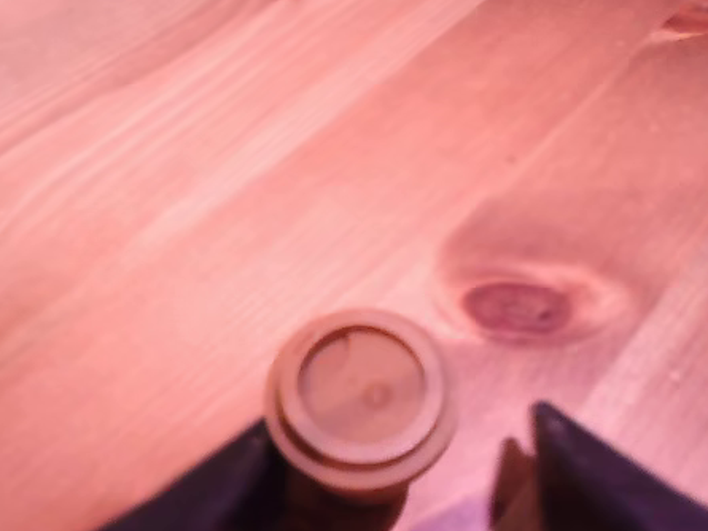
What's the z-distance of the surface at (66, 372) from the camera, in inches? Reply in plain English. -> Estimated at 5.8 inches.
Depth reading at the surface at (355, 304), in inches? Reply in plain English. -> 6.1 inches, roughly.
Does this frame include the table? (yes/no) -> Yes
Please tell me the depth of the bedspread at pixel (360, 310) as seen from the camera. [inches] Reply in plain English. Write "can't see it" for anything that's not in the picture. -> can't see it
